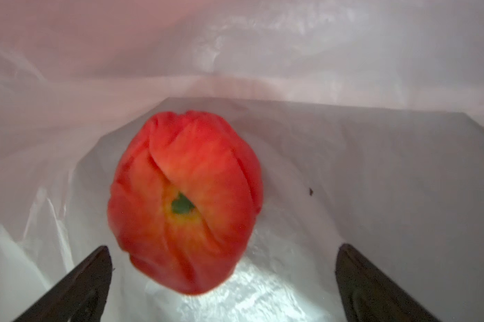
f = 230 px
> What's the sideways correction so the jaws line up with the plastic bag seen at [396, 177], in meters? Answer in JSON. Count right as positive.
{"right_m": 0.088}
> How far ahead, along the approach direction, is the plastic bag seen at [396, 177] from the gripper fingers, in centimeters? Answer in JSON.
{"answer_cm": 3.4}
